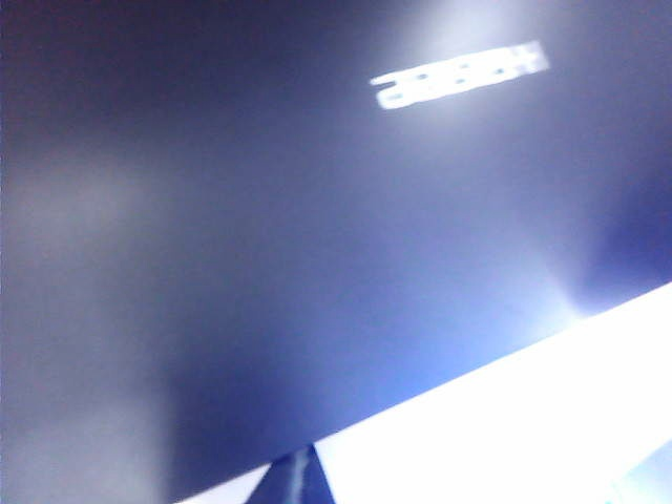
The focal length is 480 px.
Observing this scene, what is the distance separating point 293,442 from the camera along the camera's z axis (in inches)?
2.80

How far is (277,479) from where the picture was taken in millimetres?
84
